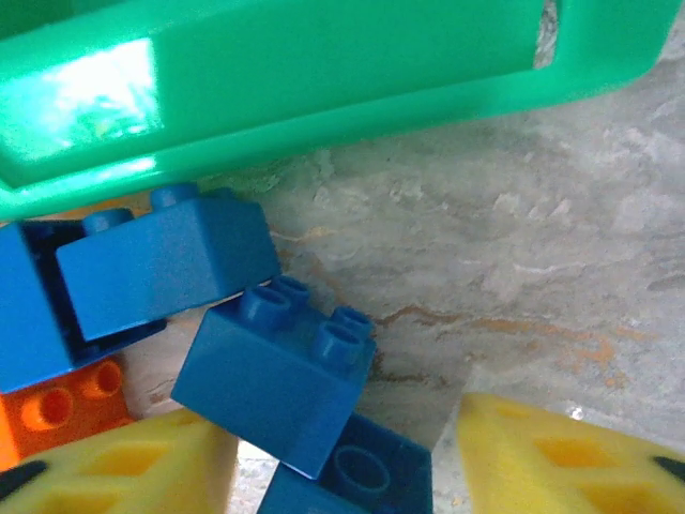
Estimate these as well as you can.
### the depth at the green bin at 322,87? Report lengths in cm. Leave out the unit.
6.2

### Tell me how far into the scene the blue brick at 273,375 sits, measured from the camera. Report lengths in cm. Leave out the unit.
7.1

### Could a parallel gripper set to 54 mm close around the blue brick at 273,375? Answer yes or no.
Yes.

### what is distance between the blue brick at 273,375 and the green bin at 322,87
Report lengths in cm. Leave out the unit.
4.7

